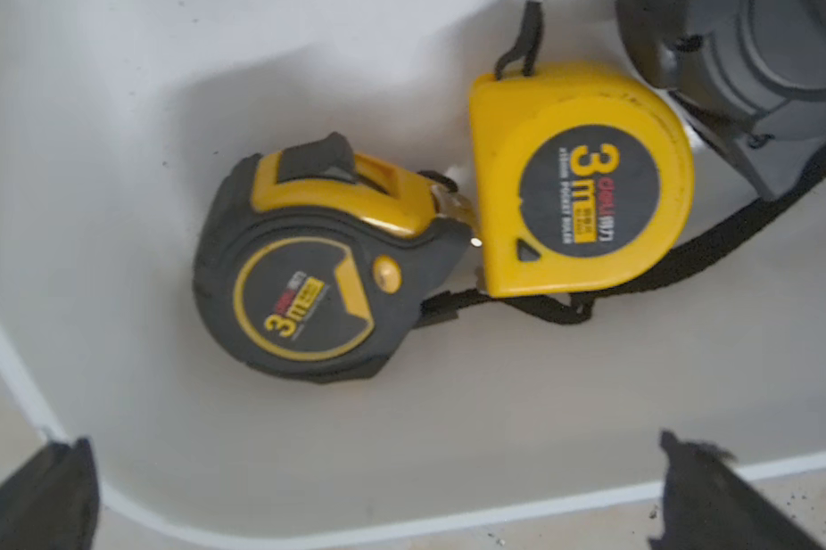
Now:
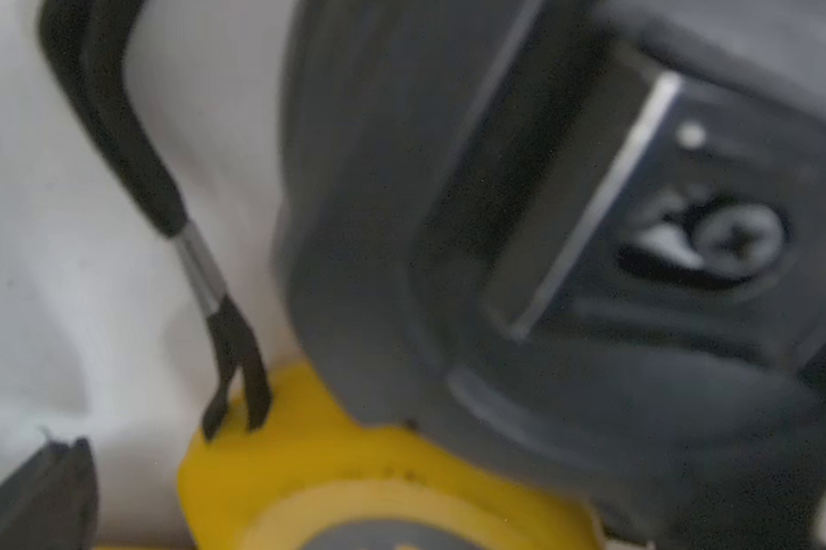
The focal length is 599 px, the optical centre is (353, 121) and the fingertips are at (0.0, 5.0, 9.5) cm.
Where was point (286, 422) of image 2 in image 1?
[553, 71]
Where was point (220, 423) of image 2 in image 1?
[506, 70]
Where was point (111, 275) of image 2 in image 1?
out of view
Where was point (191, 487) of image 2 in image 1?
[482, 99]
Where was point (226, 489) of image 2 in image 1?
[509, 98]
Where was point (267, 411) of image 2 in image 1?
[532, 70]
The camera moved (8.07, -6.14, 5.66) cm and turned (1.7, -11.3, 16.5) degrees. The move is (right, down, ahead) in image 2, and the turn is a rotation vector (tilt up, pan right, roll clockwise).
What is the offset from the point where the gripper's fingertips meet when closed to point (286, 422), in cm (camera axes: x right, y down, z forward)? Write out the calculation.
In image 1: (553, 71)
Lens distortion: small
With the camera's turn undone = (553, 71) rotated by (-1.7, 11.3, -16.5) degrees = (670, 8)
Disparity in y = 8 - 422 = -414 px
Pixels from centre = 8 - 121 = -113 px
Depth = (focal length * move down - pixels from centre * move ahead) / disparity = (599 * (-6.14) - (-113) * 5.66) / (-414) = (-3677.86 - (-639.58)) / (-414) = -3038.28 / (-414) = 7.3 cm
Right of the camera: about -0.8 cm
Down from the camera: about 3.4 cm
Offset = (right, down, depth) - fingertips = (-0.8, 3.4, 7.3) - (0.0, 5.0, 9.5) = (-0.8, -1.6, -2.2) cm
Between the fingers? no
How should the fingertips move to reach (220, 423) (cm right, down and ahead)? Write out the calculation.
In image 1: (506, 70)
Lens distortion: small
With the camera's turn undone = (506, 70) rotated by (-1.7, 11.3, -16.5) degrees = (617, 23)
Disparity in y = 23 - 423 = -400 px
Pixels from centre = 23 - 121 = -98 px
Depth = (focal length * move down - pixels from centre * move ahead) / disparity = (599 * (-6.14) - (-98) * 5.66) / (-400) = (-3677.86 - (-554.68)) / (-400) = -3123.18 / (-400) = 7.8 cm
Right of the camera: about -1.7 cm
Down from the camera: about 3.7 cm
Offset = (right, down, depth) - fingertips = (-1.7, 3.7, 7.8) - (0.0, 5.0, 9.5) = (-1.7, -1.3, -1.7) cm
Between the fingers? no
